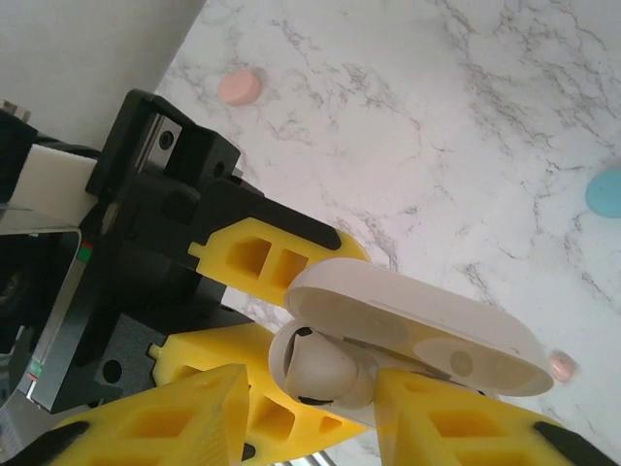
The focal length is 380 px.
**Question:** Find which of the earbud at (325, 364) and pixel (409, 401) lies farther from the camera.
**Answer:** The earbud at (325, 364).

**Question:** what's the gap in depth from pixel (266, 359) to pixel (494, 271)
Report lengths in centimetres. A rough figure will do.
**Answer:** 26cm.

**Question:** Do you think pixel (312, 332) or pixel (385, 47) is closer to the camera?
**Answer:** Pixel (312, 332).

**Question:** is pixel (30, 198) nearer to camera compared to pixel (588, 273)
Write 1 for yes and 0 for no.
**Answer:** 1

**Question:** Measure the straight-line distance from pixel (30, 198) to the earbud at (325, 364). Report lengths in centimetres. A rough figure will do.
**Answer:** 9cm.

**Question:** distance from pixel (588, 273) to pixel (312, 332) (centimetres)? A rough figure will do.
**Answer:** 35cm.

